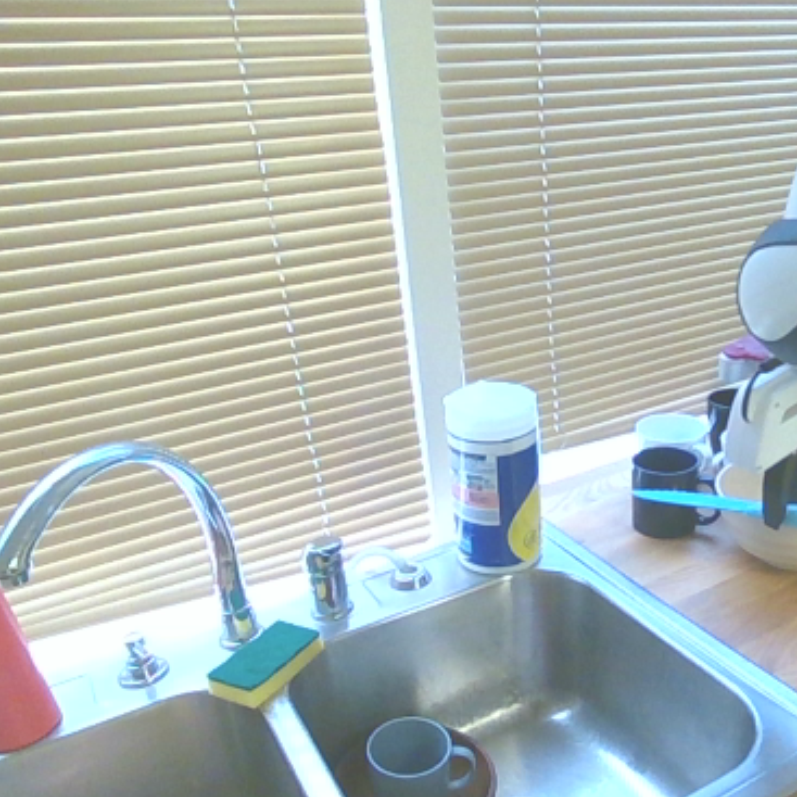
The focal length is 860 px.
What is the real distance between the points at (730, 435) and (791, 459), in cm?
9.5
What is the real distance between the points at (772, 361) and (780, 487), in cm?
14.5
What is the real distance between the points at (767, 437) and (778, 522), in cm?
13.6
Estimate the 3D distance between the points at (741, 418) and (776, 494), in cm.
13.1
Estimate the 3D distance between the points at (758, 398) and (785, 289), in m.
0.143
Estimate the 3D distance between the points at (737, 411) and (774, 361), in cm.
5.1
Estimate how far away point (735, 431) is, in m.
0.705
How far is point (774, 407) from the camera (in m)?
0.696
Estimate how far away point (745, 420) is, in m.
0.695
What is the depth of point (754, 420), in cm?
68.9
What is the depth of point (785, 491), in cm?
78.7
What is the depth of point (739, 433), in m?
0.702
